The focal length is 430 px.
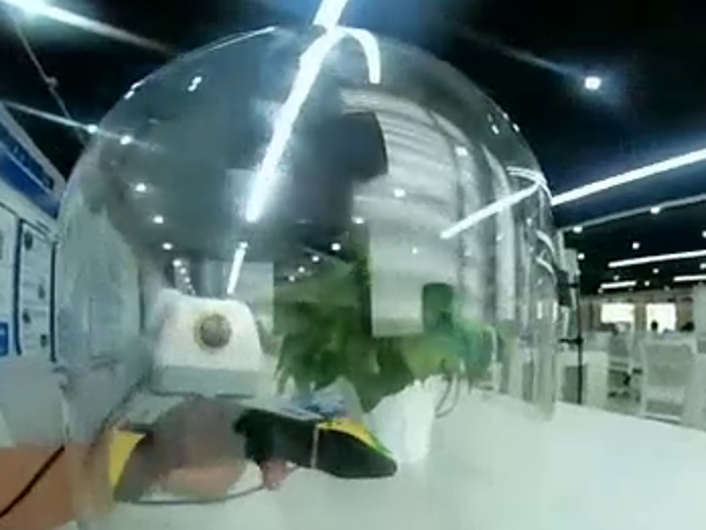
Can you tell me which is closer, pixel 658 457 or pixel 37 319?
pixel 658 457

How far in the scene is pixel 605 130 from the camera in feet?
9.895

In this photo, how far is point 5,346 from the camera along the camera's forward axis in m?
2.122

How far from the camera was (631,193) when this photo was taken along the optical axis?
3741 millimetres

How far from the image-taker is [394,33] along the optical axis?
252.7 centimetres

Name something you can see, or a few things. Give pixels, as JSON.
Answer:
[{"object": "green potted plant", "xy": [366, 344]}]

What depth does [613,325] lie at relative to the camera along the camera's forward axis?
475.2cm

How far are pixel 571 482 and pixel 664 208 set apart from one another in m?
4.591

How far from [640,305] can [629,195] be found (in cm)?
179.7

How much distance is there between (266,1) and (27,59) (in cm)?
168.8

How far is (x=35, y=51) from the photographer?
2.150 m

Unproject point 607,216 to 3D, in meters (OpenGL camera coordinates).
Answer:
(2.859, 0.703, -4.274)

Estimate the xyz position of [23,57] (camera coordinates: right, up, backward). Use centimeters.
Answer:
(-211.6, 160.7, -206.8)

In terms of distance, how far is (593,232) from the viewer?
4.627 m

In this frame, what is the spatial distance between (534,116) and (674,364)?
2076mm

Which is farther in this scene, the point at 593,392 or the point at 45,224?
the point at 593,392

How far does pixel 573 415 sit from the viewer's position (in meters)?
0.873

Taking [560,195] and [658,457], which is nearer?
[658,457]
